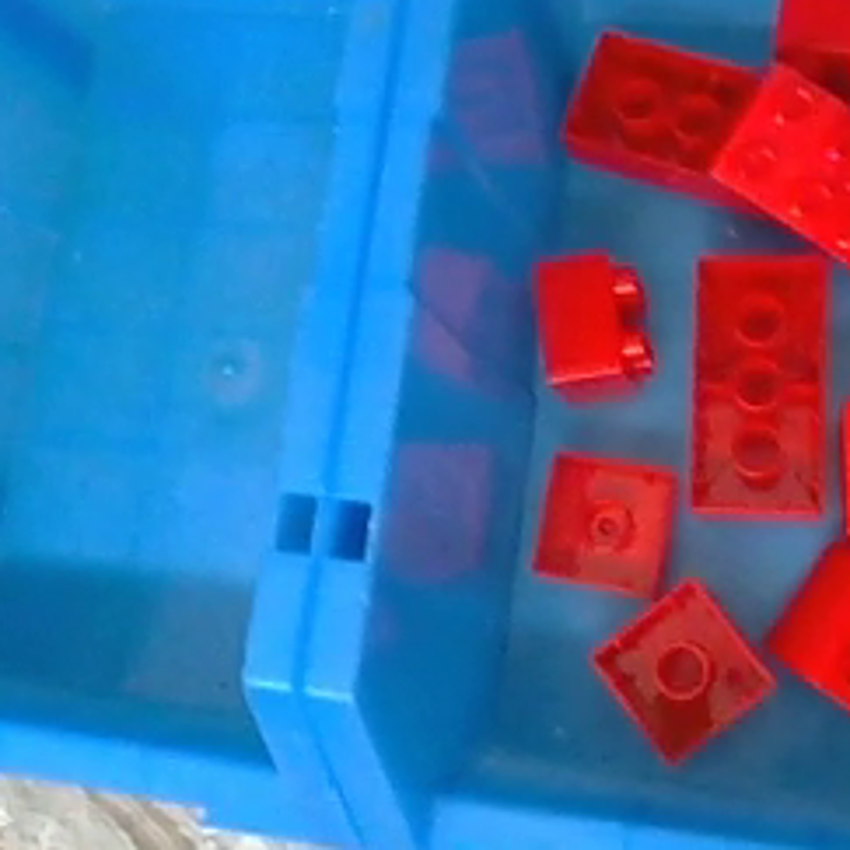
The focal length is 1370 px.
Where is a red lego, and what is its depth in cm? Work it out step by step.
Position in the image: (687, 676)
Edge pixels: (642, 616), (724, 726)
Size in the image = √((724 − 642)² + (726 − 616)²) = 137 px
Actual size ≈ 3.2 cm
Distance from the camera = focal length × actual size ÷ size in the image = 1370 × 3.2 ÷ 137 = 32.0 cm
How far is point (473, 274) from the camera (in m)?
0.30
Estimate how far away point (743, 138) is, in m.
0.32
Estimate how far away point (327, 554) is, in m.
0.26
